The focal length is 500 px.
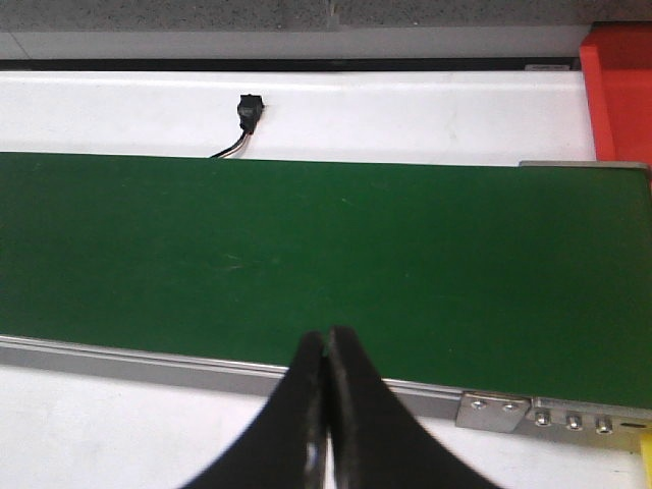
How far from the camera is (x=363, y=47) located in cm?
49.0

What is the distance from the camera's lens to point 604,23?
42.0 centimetres

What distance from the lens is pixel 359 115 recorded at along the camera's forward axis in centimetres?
47.1

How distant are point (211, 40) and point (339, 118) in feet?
0.523

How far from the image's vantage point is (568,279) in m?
0.284

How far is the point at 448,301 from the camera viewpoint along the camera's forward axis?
286mm

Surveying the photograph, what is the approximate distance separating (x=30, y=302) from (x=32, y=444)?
0.102m

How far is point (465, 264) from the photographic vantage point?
11.69 inches

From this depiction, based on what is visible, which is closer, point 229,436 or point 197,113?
point 229,436

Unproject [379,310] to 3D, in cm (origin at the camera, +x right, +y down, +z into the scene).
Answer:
(3.3, 4.5, 28.9)

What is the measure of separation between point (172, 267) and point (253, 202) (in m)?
0.068

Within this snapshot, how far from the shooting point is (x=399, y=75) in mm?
492

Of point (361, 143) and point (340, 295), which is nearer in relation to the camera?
point (340, 295)

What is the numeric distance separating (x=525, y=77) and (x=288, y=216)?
280 millimetres

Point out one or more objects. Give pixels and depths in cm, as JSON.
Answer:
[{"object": "red tray", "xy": [619, 92], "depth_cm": 43.7}]

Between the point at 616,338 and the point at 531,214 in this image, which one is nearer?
the point at 616,338

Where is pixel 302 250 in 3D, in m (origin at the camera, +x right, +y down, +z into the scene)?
(-0.013, 0.011, 0.319)

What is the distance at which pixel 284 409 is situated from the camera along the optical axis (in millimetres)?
81
